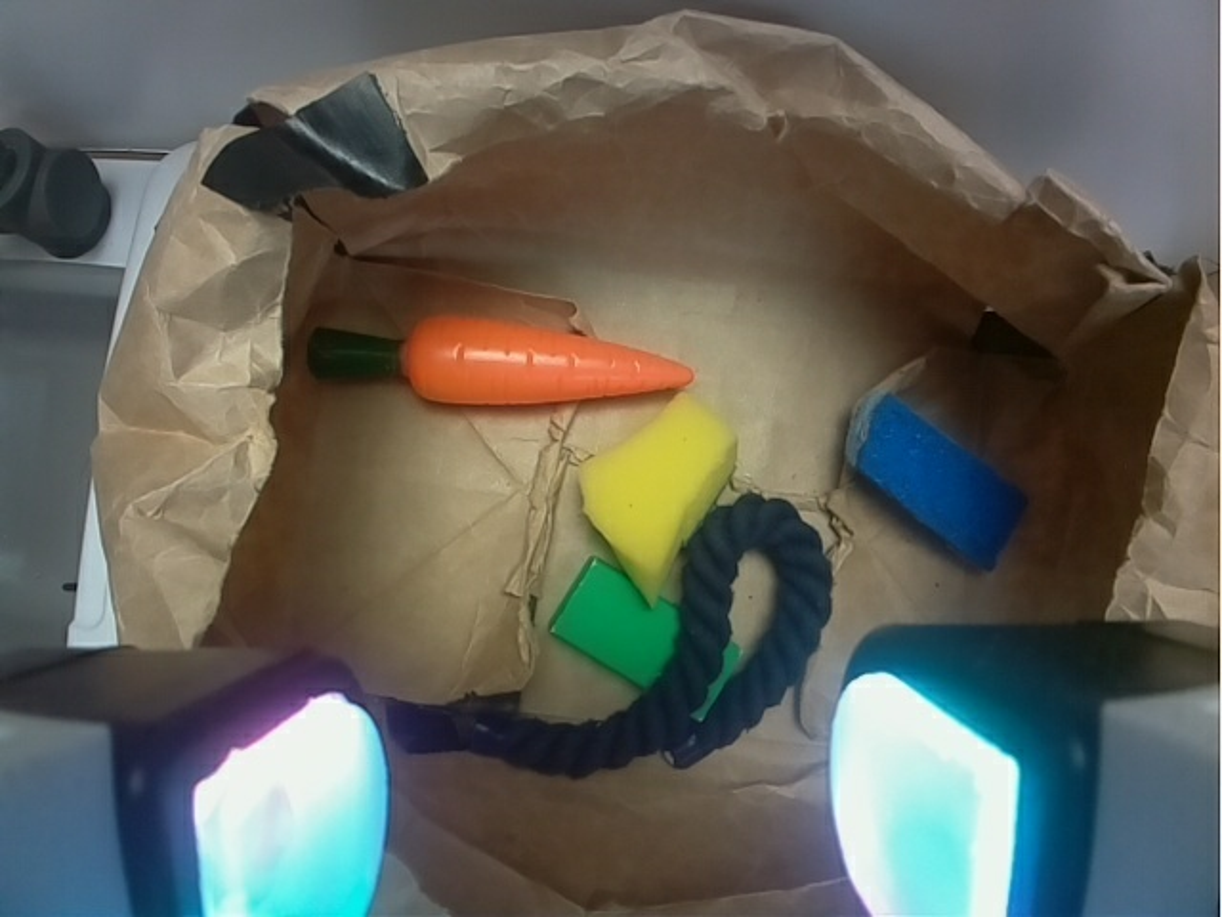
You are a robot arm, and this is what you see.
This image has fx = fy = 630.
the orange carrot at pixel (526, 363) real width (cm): 3
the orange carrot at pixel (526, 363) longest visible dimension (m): 0.13
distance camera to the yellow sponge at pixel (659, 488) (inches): 8
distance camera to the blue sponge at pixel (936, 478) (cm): 20
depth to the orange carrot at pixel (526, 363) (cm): 21
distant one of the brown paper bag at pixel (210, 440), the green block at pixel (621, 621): green block
